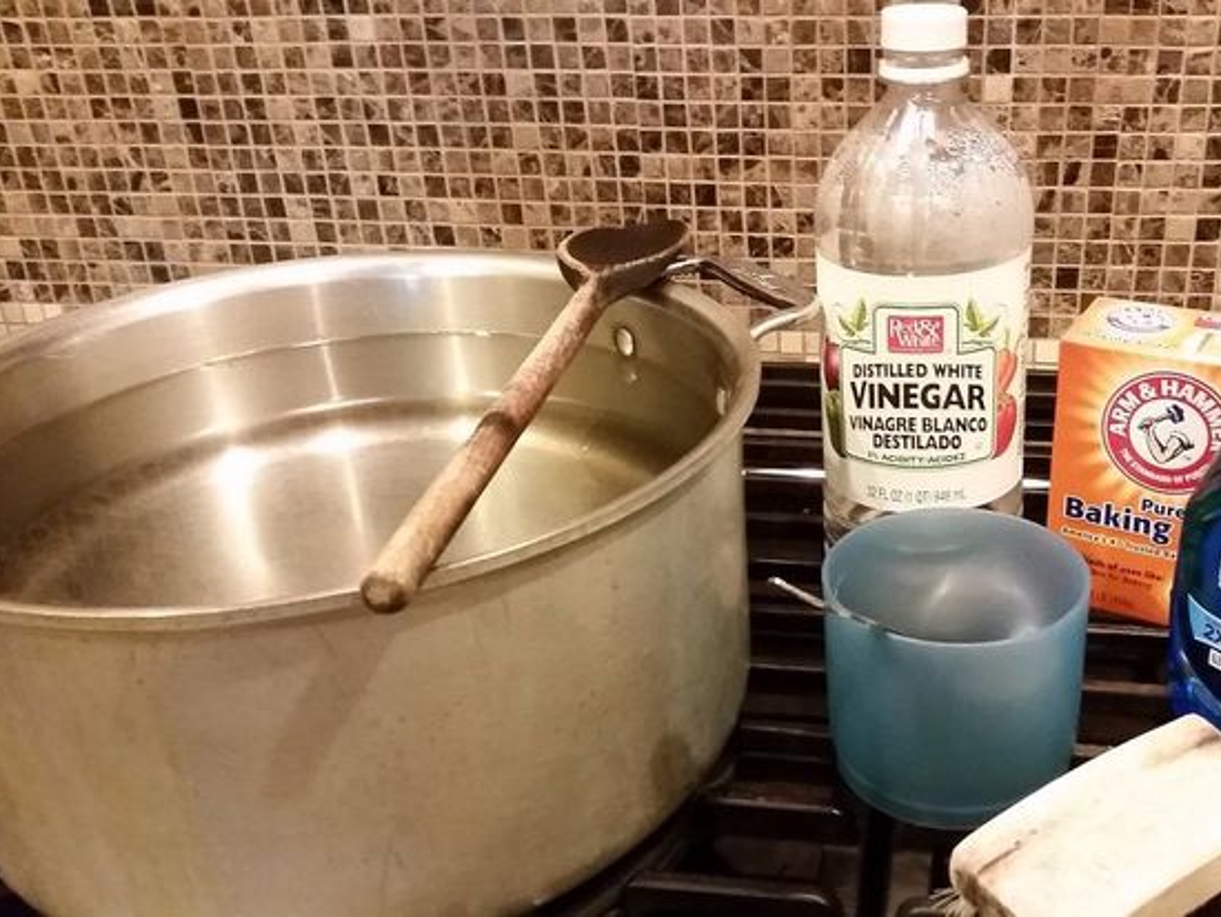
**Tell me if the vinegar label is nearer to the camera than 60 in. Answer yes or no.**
yes

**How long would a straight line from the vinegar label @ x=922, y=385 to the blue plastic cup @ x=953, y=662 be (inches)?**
around 5.6 in

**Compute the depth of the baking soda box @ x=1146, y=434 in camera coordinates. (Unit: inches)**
around 34.5 in

